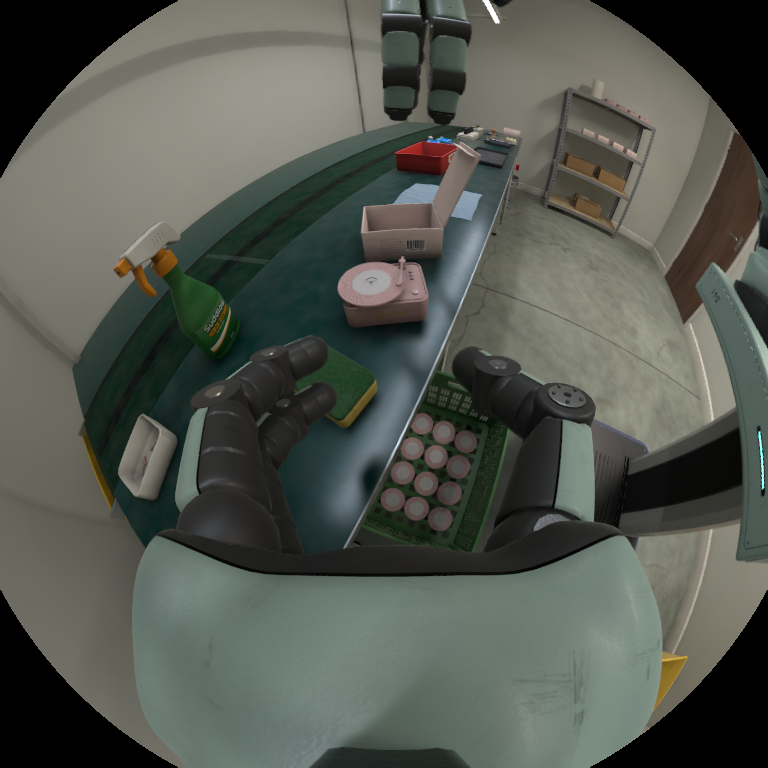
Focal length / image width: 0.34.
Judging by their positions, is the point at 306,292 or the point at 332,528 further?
the point at 306,292

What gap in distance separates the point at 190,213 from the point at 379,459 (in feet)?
3.94

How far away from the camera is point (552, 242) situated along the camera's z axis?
1.67m

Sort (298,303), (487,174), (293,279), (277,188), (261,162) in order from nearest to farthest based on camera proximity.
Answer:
(298,303) → (293,279) → (487,174) → (277,188) → (261,162)

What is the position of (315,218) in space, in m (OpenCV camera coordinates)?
(-0.173, -0.418, 0.556)

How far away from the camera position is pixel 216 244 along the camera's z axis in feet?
1.90

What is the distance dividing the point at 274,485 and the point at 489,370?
10.5 cm

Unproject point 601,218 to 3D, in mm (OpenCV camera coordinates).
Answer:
(2473, -1882, 1818)

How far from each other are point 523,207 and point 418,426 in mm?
2528

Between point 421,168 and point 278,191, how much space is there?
1.648ft

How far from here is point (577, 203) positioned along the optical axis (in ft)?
5.86

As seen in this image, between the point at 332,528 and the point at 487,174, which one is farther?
the point at 487,174

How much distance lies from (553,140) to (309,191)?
2.96m

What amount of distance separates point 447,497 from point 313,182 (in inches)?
49.73

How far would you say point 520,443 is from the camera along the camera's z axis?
0.99m

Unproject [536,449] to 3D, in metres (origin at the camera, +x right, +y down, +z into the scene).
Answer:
(0.046, 0.020, 0.069)

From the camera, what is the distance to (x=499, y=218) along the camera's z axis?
167.4 cm

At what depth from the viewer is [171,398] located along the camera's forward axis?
332 mm

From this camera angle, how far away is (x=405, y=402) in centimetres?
29.9

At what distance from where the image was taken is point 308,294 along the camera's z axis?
401 mm

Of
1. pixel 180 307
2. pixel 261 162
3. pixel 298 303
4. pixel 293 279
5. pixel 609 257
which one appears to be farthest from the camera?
pixel 609 257

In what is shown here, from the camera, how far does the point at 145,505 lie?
25.0 centimetres

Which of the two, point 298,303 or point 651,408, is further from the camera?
point 651,408
